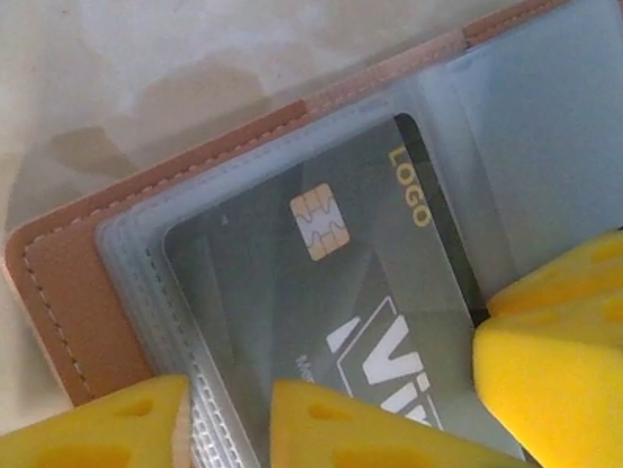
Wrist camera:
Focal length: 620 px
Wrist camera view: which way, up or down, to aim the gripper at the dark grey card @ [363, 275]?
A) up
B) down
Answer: A)
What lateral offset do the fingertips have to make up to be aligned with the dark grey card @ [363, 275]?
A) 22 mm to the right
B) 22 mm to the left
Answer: A)
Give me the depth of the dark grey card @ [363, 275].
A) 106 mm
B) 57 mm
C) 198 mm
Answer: A)
